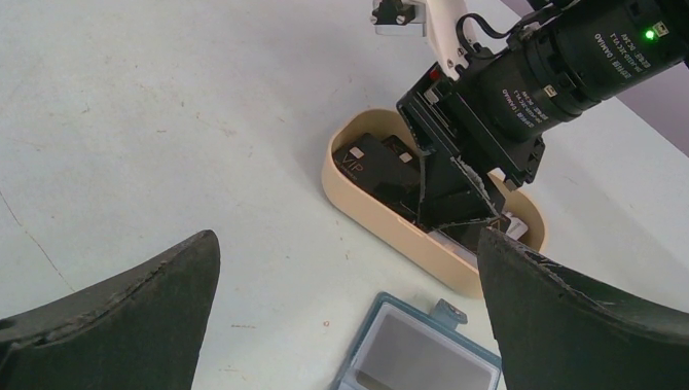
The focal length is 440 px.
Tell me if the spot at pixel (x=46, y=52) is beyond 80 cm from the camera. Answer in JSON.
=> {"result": false}
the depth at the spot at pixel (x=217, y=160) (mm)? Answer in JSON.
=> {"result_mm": 374}
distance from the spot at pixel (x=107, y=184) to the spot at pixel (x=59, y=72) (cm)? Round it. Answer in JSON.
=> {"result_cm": 13}
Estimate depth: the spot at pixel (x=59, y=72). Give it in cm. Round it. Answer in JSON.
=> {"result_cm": 39}
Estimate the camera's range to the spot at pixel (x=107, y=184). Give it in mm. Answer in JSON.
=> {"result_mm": 337}
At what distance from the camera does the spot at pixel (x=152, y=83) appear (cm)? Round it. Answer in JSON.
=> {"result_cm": 40}
